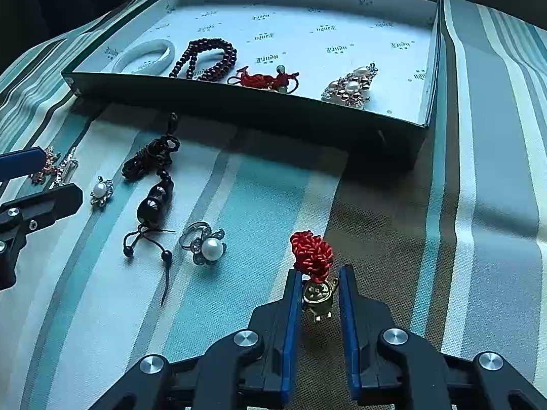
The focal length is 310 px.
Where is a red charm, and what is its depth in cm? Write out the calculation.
Position in the image: (312, 254)
Endpoints: (295, 260), (332, 254)
Size in pixels = sqrt((332 - 295)^2 + (260 - 254)^2) = 37 px
Actual size: about 1.5 cm
Depth = focal length * actual size / size in pixels = 310 * 1.5 / 37 = 12.6 cm
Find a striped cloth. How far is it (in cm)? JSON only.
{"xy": [543, 233], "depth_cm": 15.2}
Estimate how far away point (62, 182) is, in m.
0.173
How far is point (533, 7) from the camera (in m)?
0.490
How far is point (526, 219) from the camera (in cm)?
15.7
